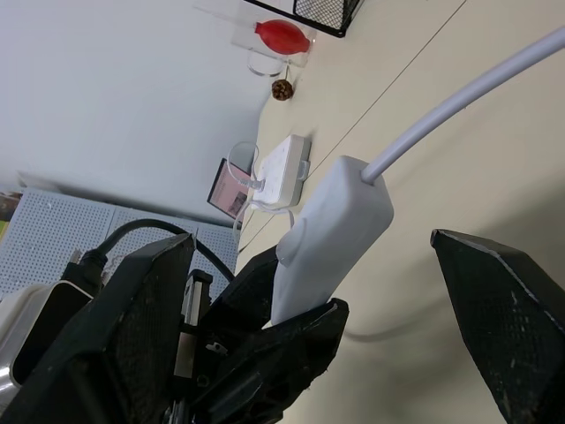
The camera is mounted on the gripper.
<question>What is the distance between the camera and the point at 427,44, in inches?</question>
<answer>~9.3 in</answer>
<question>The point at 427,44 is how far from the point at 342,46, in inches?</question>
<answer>~7.7 in</answer>
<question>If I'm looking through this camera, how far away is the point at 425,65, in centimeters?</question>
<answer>~23.2 cm</answer>
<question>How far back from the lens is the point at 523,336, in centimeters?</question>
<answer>~6.4 cm</answer>
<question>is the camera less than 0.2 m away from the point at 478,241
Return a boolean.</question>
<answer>True</answer>
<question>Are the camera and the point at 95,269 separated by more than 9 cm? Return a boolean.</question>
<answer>True</answer>
